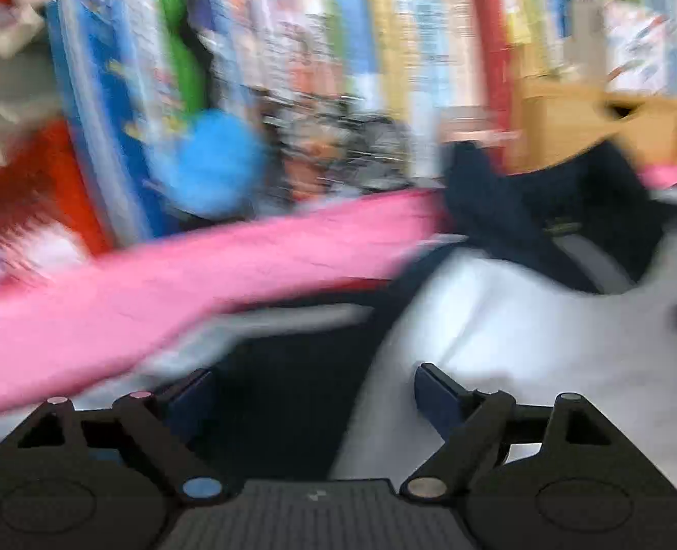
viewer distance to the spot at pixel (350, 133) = 12.2 in
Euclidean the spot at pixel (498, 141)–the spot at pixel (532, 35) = 5.4 in
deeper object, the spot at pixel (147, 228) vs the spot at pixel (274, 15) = the spot at pixel (147, 228)
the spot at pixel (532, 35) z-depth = 11.6 in
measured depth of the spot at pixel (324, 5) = 9.7 in
